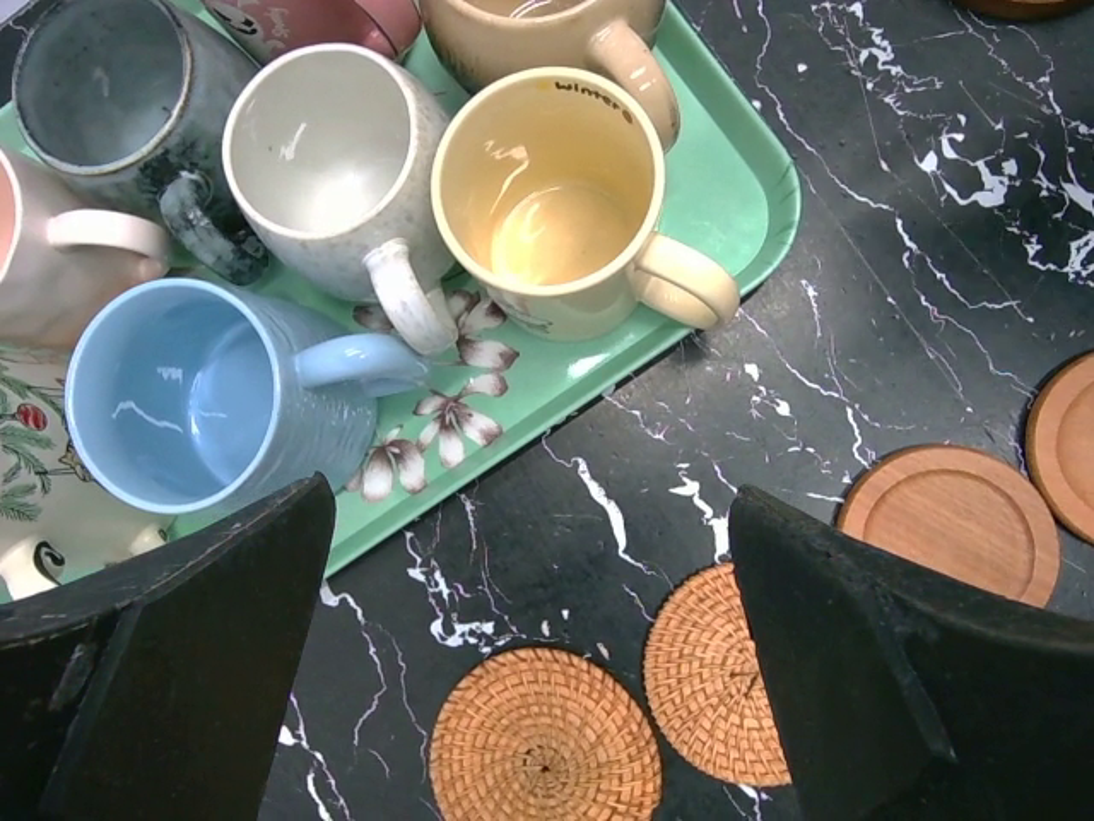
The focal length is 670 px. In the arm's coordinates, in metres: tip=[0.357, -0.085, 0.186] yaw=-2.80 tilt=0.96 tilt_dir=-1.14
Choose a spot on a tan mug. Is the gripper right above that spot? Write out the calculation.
Tan mug: pixel (549, 170)
Spot straight below the gripper: (576, 486)
Error right in the picture ≈ -0.010 m
Error up in the picture ≈ 0.138 m
Picture right, in the arm's axes = (cos(yaw), sin(yaw)) = (cos(-2.80), sin(-2.80)) = (-0.942, -0.335)
Picture up, in the arm's axes = (-sin(yaw), cos(yaw)) = (0.335, -0.942)
Move = error right × picture right + error up × picture up = -0.010 × (-0.942, -0.335) + 0.138 × (0.335, -0.942) = (0.056, -0.127) m
New position = tip + move = (0.357, -0.085) + (0.056, -0.127) = (0.413, -0.212) m
Length of the move = √(0.056² + (-0.127)²) = 0.139 m
Lined up (within 0.02 m)? 0.139 ≥ 0.02, so no
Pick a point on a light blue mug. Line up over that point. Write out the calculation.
Light blue mug: pixel (211, 394)
Spot straight below the gripper: (576, 486)
Error right in the picture ≈ -0.182 m
Error up in the picture ≈ 0.044 m
Picture right, in the arm's axes = (cos(yaw), sin(yaw)) = (cos(-2.80), sin(-2.80)) = (-0.942, -0.335)
Picture up, in the arm's axes = (-sin(yaw), cos(yaw)) = (0.335, -0.942)
Move = error right × picture right + error up × picture up = -0.182 × (-0.942, -0.335) + 0.044 × (0.335, -0.942) = (0.186, 0.020) m
New position = tip + move = (0.357, -0.085) + (0.186, 0.020) = (0.543, -0.065) m
Length of the move = √(0.186² + 0.020²) = 0.187 m
Lined up before the move (within 0.02 m)? 0.187 ≥ 0.02, so no
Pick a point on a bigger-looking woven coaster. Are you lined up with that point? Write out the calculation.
Bigger-looking woven coaster: pixel (541, 736)
Spot straight below the gripper: (576, 486)
Error right in the picture ≈ -0.017 m
Error up in the picture ≈ -0.115 m
Picture right, in the arm's axes = (cos(yaw), sin(yaw)) = (cos(-2.80), sin(-2.80)) = (-0.942, -0.335)
Picture up, in the arm's axes = (-sin(yaw), cos(yaw)) = (0.335, -0.942)
Move = error right × picture right + error up × picture up = -0.017 × (-0.942, -0.335) + (-0.115) × (0.335, -0.942) = (-0.023, 0.114) m
New position = tip + move = (0.357, -0.085) + (-0.023, 0.114) = (0.334, 0.029) m
Length of the move = √((-0.023)² + 0.114²) = 0.116 m
Lined up (within 0.02 m)? 0.116 ≥ 0.02, so no
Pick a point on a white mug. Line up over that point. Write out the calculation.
White mug: pixel (332, 135)
Spot straight below the gripper: (576, 486)
Error right in the picture ≈ -0.102 m
Error up in the picture ≈ 0.150 m
Picture right, in the arm's axes = (cos(yaw), sin(yaw)) = (cos(-2.80), sin(-2.80)) = (-0.942, -0.335)
Picture up, in the arm's axes = (-sin(yaw), cos(yaw)) = (0.335, -0.942)
Move = error right × picture right + error up × picture up = -0.102 × (-0.942, -0.335) + 0.150 × (0.335, -0.942) = (0.146, -0.107) m
New position = tip + move = (0.357, -0.085) + (0.146, -0.107) = (0.503, -0.192) m
Length of the move = √(0.146² + (-0.107)²) = 0.181 m
Lined up before the move (within 0.02 m)? 0.181 ≥ 0.02, so no
